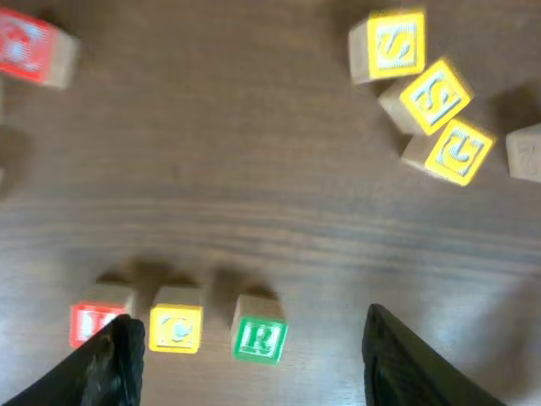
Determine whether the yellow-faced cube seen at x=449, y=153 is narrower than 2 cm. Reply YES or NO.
NO

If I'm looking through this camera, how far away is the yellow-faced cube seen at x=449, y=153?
8.3 in from the camera.

